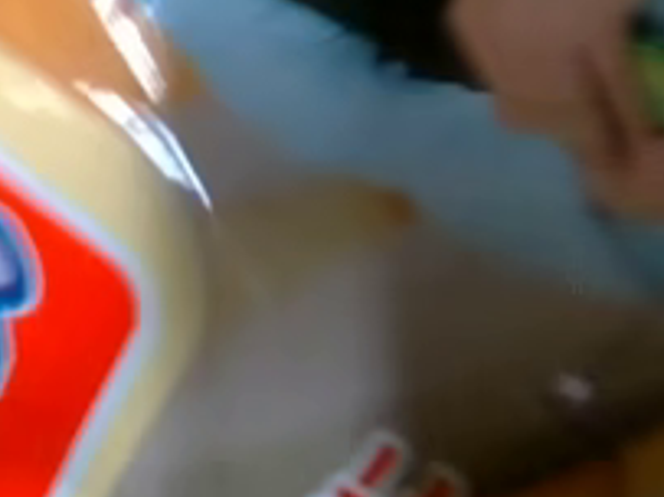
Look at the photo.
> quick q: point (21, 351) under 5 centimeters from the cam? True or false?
false
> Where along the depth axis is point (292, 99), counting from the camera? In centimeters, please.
The depth is 7.9 centimeters.
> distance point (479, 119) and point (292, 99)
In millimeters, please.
Around 13 millimeters, point to point.
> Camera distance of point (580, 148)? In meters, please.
Approximately 0.078 meters.
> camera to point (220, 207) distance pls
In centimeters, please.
Depth: 7.9 centimeters.
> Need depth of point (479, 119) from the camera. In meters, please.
Maybe 0.079 meters.
